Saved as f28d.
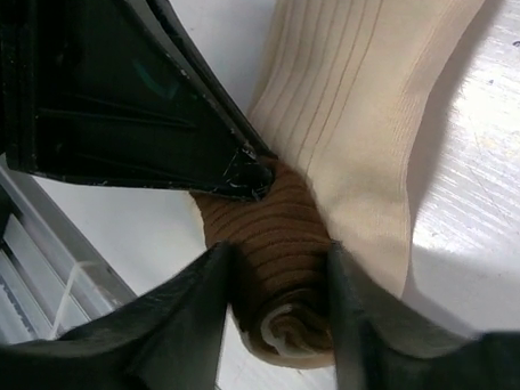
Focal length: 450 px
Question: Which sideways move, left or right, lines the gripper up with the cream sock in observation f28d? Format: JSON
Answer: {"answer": "right"}

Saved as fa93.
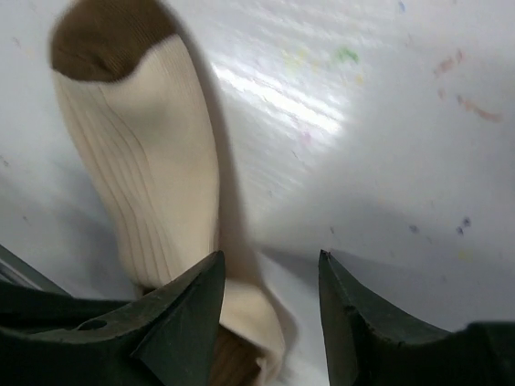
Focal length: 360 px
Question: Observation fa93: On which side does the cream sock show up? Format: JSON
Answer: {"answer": "left"}

